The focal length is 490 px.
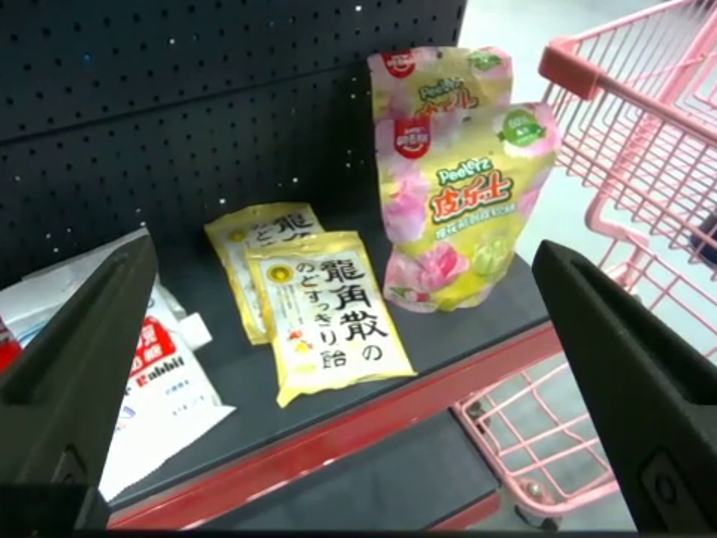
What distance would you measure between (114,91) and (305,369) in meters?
0.32

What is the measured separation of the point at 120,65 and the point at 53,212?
0.560 ft

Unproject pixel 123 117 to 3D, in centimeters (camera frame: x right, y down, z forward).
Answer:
(-23.1, -14.8, 46.2)

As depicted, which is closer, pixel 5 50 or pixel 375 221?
pixel 5 50

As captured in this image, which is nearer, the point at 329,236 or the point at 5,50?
the point at 5,50

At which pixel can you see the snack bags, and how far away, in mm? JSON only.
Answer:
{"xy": [327, 313], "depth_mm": 489}

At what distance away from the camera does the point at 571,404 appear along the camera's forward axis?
3.419 feet

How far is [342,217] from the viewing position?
0.61 m

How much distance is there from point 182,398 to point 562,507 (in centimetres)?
67.0

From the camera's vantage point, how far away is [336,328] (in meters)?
0.48

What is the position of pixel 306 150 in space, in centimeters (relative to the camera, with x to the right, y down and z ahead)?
(-6.4, -14.3, 59.4)

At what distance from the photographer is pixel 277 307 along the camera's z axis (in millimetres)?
483

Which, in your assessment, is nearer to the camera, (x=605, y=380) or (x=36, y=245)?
(x=605, y=380)

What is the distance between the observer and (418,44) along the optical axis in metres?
0.58

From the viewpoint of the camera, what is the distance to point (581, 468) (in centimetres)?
92.8

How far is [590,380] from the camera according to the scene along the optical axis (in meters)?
0.11

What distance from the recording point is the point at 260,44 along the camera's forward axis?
0.49m

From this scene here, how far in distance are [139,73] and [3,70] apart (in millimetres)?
111
